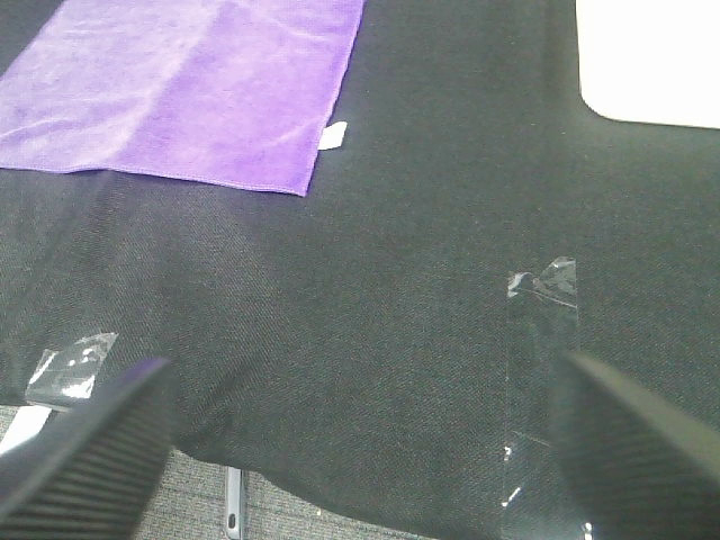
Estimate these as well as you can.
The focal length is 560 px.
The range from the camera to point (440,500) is 306 millimeters.
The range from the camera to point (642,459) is 91 millimeters.
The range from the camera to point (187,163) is 453 millimeters.
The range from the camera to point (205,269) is 395 millimeters.
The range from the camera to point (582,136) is 450 millimeters.
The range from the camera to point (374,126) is 467 millimeters.
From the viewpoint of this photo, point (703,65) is 487 millimeters away.
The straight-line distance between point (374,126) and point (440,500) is 289 millimeters.
